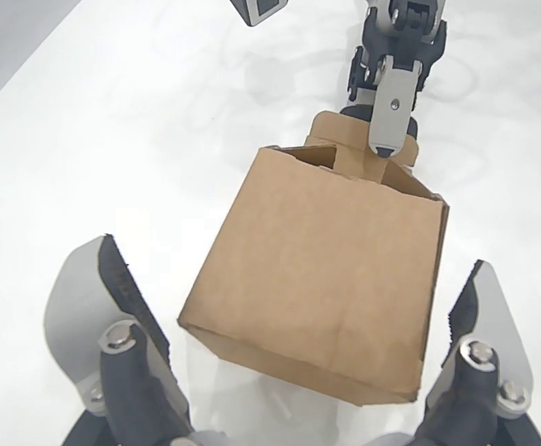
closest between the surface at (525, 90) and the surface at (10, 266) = The surface at (10, 266)
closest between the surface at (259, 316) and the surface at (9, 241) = The surface at (259, 316)
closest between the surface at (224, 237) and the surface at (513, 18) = The surface at (224, 237)
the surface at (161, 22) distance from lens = 33.2cm
